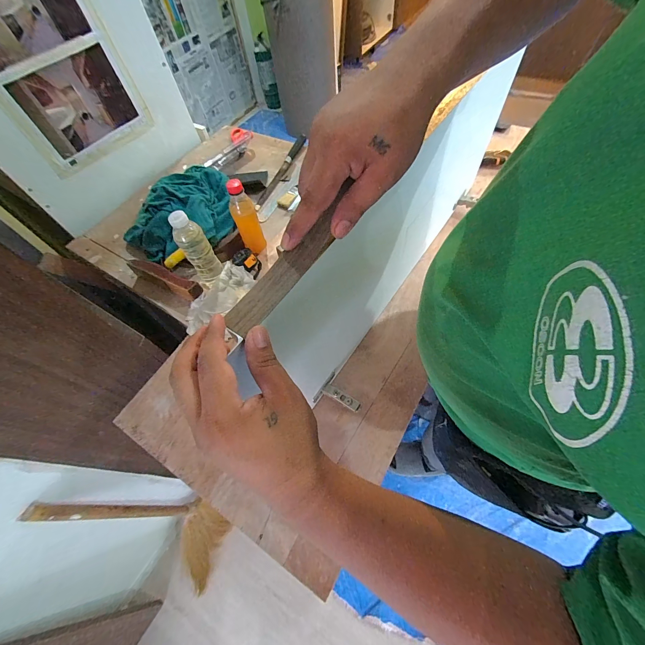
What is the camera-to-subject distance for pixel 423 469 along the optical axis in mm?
1086

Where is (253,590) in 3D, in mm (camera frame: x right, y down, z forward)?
(-230, 887, 989)

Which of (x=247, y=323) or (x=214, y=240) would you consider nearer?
(x=247, y=323)

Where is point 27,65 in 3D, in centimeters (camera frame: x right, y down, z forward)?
(-64.1, -55.9, 65.0)

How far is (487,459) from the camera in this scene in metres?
0.419

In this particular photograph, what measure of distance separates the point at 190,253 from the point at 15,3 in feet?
2.039

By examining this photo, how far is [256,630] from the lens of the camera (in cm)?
93.9

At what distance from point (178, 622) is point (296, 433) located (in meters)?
1.246

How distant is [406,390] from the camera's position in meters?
0.519

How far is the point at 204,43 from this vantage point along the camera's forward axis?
6.779 feet

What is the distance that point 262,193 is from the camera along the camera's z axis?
0.823 meters

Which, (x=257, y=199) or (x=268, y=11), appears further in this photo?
(x=268, y=11)

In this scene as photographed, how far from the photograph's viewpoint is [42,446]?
1.749 feet

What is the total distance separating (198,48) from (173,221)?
2.344 metres

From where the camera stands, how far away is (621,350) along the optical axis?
0.143 meters

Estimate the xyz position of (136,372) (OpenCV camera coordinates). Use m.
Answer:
(-0.399, 0.108, 0.641)

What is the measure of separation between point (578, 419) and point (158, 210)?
797mm

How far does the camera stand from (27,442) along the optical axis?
0.506 meters

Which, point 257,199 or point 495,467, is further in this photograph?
point 257,199

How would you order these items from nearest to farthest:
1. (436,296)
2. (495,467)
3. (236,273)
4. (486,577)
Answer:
(486,577) < (436,296) < (495,467) < (236,273)

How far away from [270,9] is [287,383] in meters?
2.337

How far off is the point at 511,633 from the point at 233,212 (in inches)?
27.12

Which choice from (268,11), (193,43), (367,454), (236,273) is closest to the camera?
(367,454)
